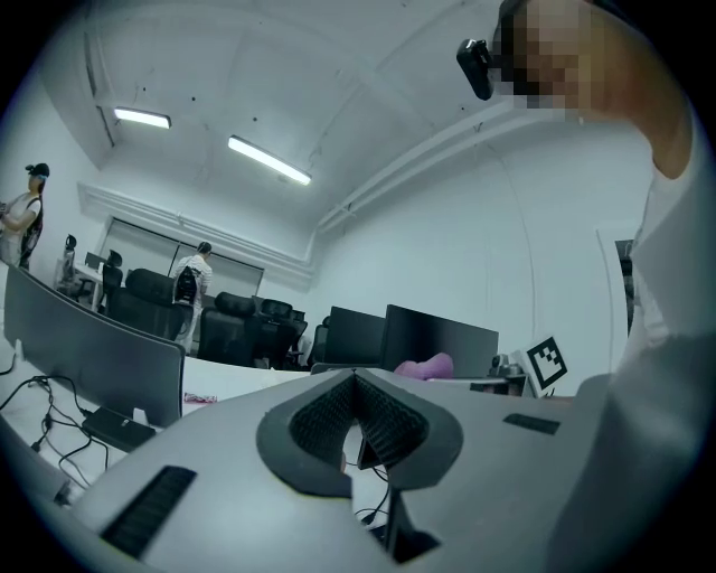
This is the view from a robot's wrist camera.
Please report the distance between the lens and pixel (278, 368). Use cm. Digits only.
155.0
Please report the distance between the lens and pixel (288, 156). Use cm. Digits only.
226.0
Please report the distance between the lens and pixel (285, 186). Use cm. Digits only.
289.1
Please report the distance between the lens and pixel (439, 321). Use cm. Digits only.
40.2
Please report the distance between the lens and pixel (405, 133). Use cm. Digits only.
169.6
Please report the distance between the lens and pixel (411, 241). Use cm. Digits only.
184.5
